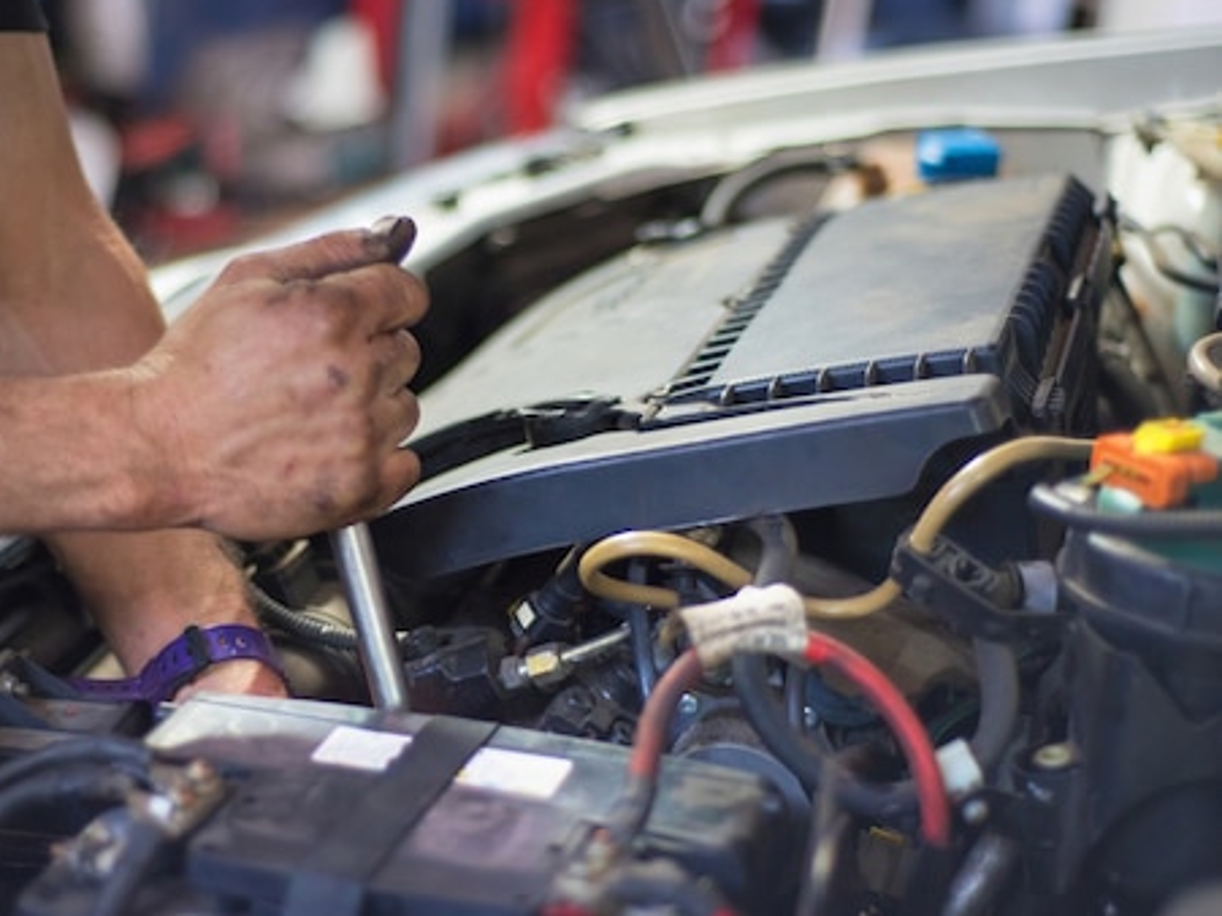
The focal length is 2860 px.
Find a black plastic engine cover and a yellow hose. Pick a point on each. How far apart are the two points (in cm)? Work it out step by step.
Black plastic engine cover: at (765, 372), depth ≈ 118.5 cm
Yellow hose: at (846, 605), depth ≈ 109.1 cm
Offset in the image plane ≈ 9.4 cm
Depth offset = 118.5 − 109.1 = 9.4 cm
Distance = √(offset in the image plane² + depth offset²) = √(9.4² + 9.4²) = 13.3 cm
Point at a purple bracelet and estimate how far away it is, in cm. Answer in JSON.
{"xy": [182, 662], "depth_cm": 123.8}
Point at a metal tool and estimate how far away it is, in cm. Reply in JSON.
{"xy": [364, 554], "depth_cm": 118.6}
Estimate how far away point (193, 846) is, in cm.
100.3
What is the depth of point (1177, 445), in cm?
102.0
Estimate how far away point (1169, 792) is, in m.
1.04
